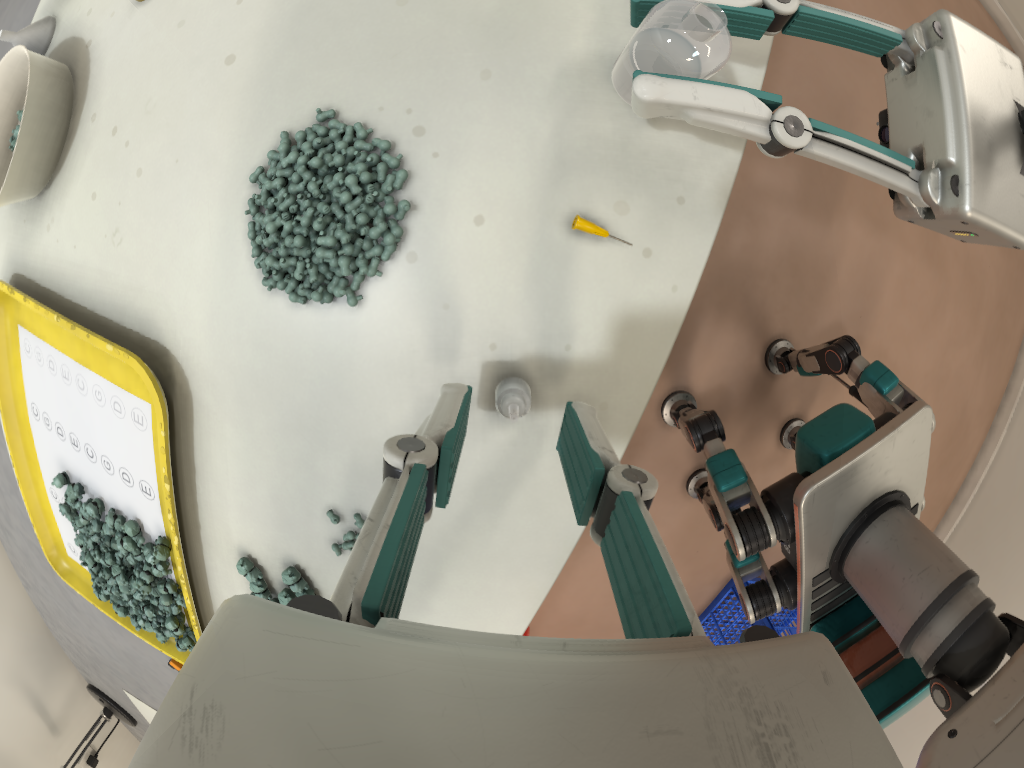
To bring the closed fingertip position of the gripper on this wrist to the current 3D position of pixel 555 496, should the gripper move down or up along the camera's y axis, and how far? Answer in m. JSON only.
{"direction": "down", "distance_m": 0.043}

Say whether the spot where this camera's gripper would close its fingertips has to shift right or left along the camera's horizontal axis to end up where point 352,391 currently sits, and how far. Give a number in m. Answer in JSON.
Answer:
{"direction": "left", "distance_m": 0.087}

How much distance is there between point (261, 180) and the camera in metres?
0.171

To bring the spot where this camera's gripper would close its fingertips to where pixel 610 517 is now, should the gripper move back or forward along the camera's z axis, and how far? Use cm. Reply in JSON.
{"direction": "back", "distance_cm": 4.7}

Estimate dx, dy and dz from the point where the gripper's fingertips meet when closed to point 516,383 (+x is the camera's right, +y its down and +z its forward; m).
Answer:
(0.000, -0.022, 0.033)

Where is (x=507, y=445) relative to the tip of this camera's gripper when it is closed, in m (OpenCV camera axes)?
(-0.004, 0.012, 0.054)

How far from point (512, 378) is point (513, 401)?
0.017 m

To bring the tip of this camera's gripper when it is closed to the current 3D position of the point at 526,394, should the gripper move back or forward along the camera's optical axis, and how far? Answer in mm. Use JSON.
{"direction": "forward", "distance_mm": 30}

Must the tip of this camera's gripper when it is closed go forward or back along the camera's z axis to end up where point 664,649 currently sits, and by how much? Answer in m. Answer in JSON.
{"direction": "back", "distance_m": 0.118}

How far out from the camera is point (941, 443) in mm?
1111

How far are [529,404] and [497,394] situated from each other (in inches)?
0.63

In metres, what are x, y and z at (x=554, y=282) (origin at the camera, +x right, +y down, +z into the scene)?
(0.020, -0.048, 0.196)

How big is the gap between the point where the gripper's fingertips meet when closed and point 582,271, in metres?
0.085

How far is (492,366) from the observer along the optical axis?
0.690 feet

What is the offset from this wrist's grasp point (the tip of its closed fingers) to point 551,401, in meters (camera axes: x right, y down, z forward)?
(0.019, -0.012, 0.046)

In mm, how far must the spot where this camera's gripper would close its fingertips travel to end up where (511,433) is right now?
52

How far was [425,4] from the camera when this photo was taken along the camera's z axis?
146 mm

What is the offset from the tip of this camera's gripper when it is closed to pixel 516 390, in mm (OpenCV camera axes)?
(0, -18, 28)

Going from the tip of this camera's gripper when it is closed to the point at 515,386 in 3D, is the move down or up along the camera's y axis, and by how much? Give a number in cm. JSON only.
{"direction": "up", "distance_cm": 2.0}

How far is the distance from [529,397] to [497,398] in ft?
0.050
